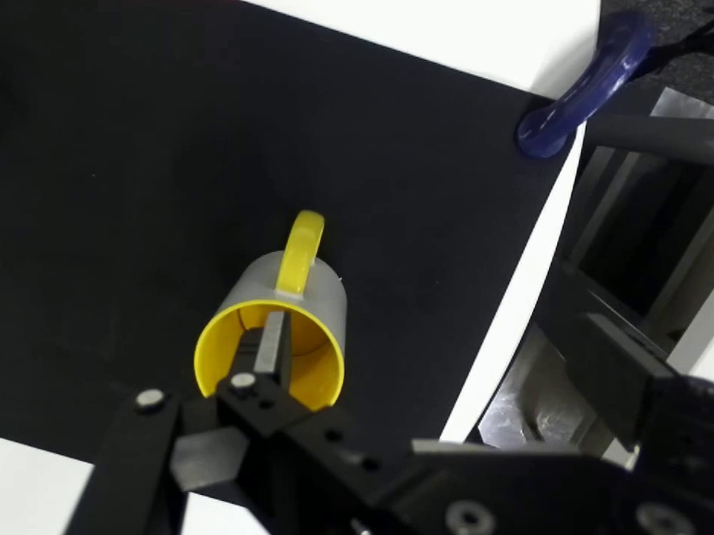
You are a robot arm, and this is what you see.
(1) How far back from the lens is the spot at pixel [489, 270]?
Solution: Along the camera's viewing axis, the spot at pixel [489, 270] is 0.359 metres out.
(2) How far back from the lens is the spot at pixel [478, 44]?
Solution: Along the camera's viewing axis, the spot at pixel [478, 44] is 0.315 metres out.
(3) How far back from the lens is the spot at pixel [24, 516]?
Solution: Along the camera's viewing axis, the spot at pixel [24, 516] is 0.431 metres out.
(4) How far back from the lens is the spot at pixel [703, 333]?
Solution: Along the camera's viewing axis, the spot at pixel [703, 333] is 0.356 metres out.
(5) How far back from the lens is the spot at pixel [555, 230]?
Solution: Along the camera's viewing axis, the spot at pixel [555, 230] is 0.351 metres out.
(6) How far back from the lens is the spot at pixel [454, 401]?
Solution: Along the camera's viewing axis, the spot at pixel [454, 401] is 0.393 metres out.
